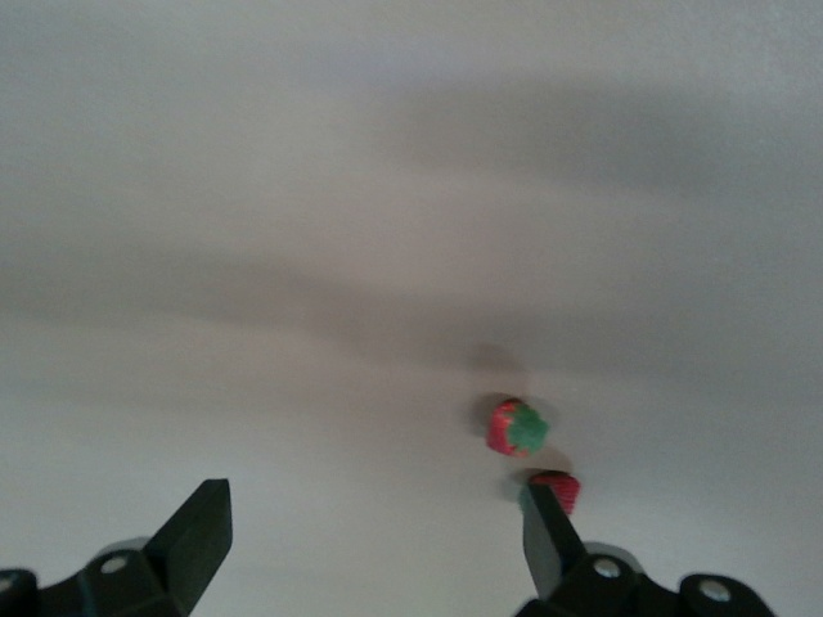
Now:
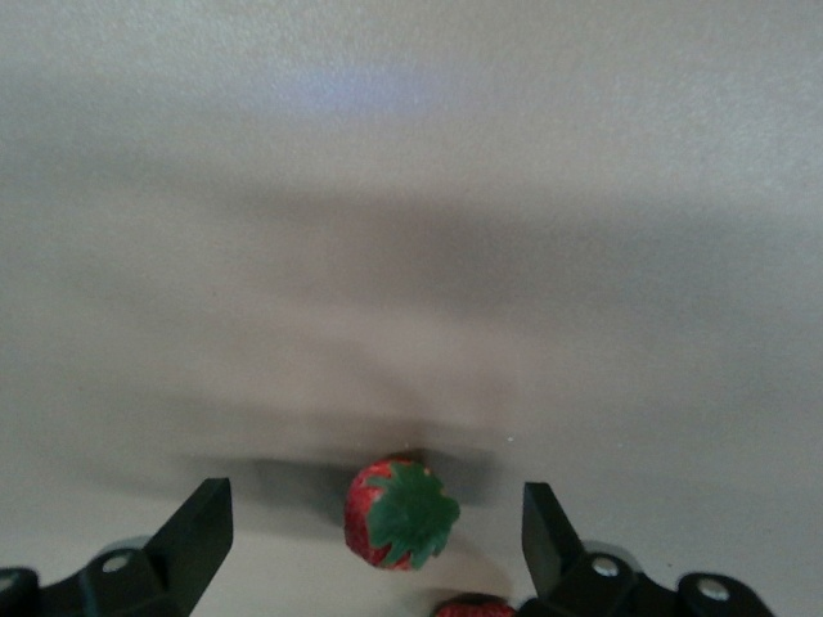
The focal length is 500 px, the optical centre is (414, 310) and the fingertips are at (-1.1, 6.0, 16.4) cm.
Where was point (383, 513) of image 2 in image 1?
[514, 430]
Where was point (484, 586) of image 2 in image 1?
[557, 466]
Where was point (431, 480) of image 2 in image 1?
[533, 412]
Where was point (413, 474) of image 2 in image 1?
[526, 411]
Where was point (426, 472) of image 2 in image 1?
[532, 409]
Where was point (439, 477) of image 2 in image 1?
[536, 411]
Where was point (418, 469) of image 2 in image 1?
[526, 407]
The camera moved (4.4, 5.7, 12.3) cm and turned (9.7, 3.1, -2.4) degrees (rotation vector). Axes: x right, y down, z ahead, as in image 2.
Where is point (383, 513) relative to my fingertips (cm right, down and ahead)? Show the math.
Same point in image 1: (514, 430)
Lens distortion: small
Without the rotation = (514, 430) rotated by (-9.7, -3.1, 2.4) degrees = (484, 526)
Parallax in x = 484 - 383 = 101 px
Pixels from centre = 484 - 414 = 70 px
Depth = (focal length · move right - pixels from centre · move ahead) / parallax = (500 · 4.4 - 70 · 12.3) / 101 = (2200 - 861) / 101 = 1339 / 101 = 13.3 cm
Right of the camera = (x - centre x) · depth / focal length = (383 - 414) · 13.3 / 500 = -0.8 cm
Down from the camera = (y - centre y) · depth / focal length = (513 - 310) · 13.3 / 500 = 5.4 cm
From the fingertips = (right, down, depth) - fingertips = (-0.8, 5.4, 13.3) - (-1.1, 6.0, 16.4) = (0.3, -0.6, -3.1) cm
Between the fingers? maybe
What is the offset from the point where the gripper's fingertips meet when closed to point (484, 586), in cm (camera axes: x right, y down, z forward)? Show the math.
Same point in image 1: (557, 466)
Lens distortion: small
Without the rotation = (557, 466) rotated by (-9.7, -3.1, 2.4) degrees = (528, 568)
Parallax in x = 528 - 484 = 44 px
Pixels from centre = 528 - 414 = 114 px
Depth = (focal length · move right - pixels from centre · move ahead) / parallax = (500 · 4.4 - 114 · 12.3) / 44 = (2200 - 1402.2) / 44 = 797.8 / 44 = 18.1 cm
Right of the camera ≈ 2.6 cm
Down from the camera ≈ 10.1 cm
From the fingertips = (right, down, depth) - fingertips = (2.6, 10.1, 18.1) - (-1.1, 6.0, 16.4) = (3.7, 4.1, 1.7) cm
Between the fingers? no
